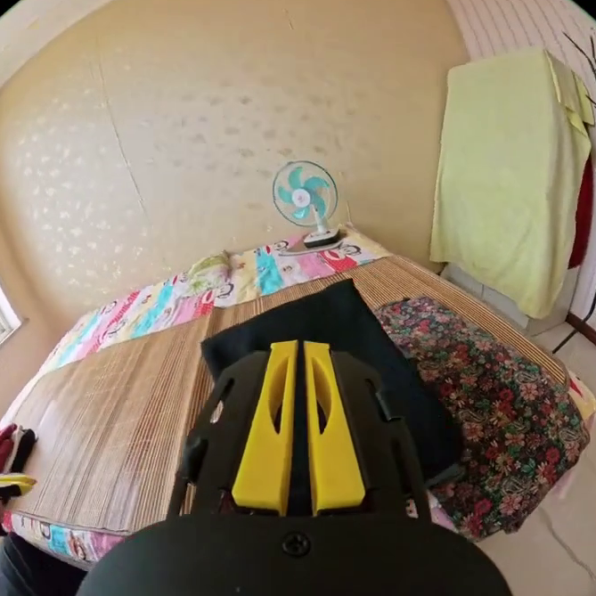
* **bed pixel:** (118, 414)
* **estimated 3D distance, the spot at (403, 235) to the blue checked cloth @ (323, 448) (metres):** No blue checked cloth in view.
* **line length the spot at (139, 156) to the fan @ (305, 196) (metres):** 1.03
